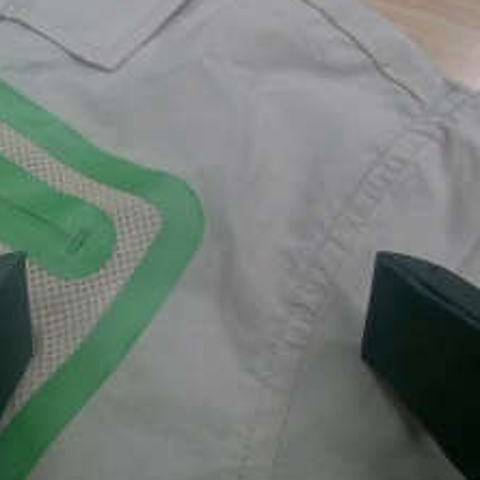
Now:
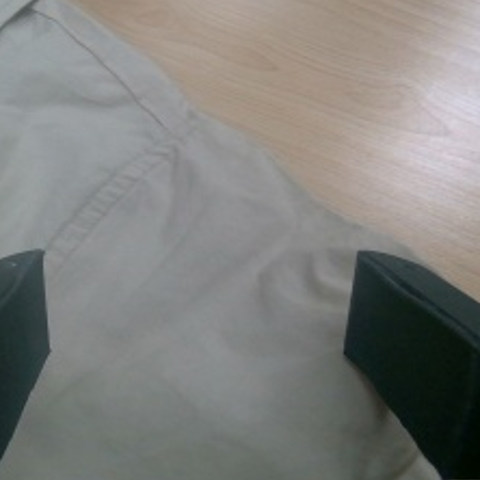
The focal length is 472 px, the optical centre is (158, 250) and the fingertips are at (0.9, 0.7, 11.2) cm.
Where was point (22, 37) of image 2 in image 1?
out of view
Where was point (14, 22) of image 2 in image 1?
out of view
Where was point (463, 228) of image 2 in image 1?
out of view
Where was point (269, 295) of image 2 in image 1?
out of view
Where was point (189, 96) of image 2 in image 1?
[437, 66]
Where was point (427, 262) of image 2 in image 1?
out of view
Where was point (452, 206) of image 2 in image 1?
out of view
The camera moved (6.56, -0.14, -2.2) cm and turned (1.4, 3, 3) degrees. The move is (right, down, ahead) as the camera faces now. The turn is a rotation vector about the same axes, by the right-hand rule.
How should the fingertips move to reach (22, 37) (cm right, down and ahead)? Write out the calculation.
Match in image 1: out of view, so can't triangulate
Depth ≈ 18.1 cm
Right of the camera = (x − centre x) × depth / focal length = (22 − 158) × 18.1 / 472 = -5.2 cm
Down from the camera = (y − centre y) × depth / focal length = (37 − 250) × 18.1 / 472 = -8.2 cm
From the fingertips = (right, down, depth) − fingertips = (-5.2, -8.2, 18.1) − (0.9, 0.7, 11.2) = (-6.1, -8.9, 6.9) cm
Is that point where the fingertips would close? no
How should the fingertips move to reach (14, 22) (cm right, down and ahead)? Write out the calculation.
Match in image 1: out of view, so can't triangulate
Depth ≈ 18.5 cm
Right of the camera = (x − centre x) × depth / focal length = (14 − 158) × 18.5 / 472 = -5.6 cm
Down from the camera = (y − centre y) × depth / focal length = (22 − 250) × 18.5 / 472 = -8.9 cm
From the fingertips = (right, down, depth) − fingertips = (-5.6, -8.9, 18.5) − (0.9, 0.7, 11.2) = (-6.5, -9.6, 7.3) cm
Is that point where the fingertips would close? no
